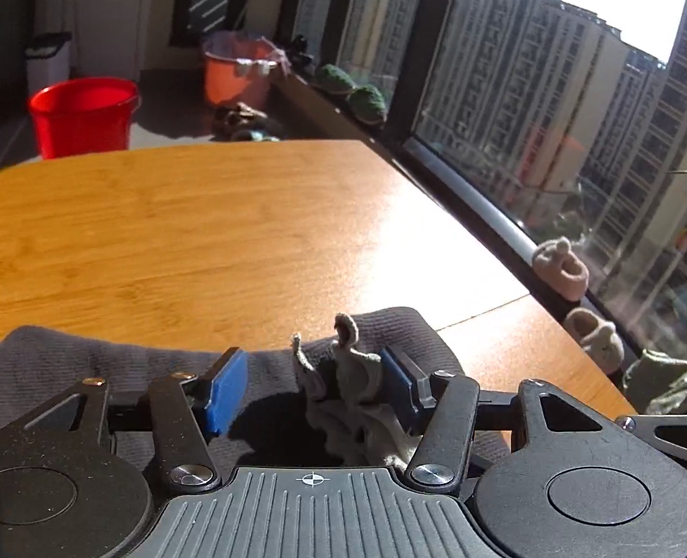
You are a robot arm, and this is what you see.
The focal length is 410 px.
(1) What's the distance from my viewpoint to the surface at (168, 475)? [cm] Answer in JSON.
Solution: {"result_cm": 6.0}
(2) So how far away from us is the orange tub seen at (239, 72) in this picture? [cm] Answer in JSON.
Solution: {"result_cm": 169.5}
(3) distance from the surface at (309, 54) to the red bucket seen at (83, 116)? [cm] Answer in JSON.
Solution: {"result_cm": 149.1}
(4) Quick one: the surface at (335, 53) or the wooden table seen at (157, 236), which is farther out from the camera? Answer in JSON.
Solution: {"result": "surface at (335, 53)"}
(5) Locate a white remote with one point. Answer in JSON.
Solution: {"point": null}
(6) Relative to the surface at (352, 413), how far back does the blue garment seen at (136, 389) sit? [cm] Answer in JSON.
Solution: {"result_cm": null}
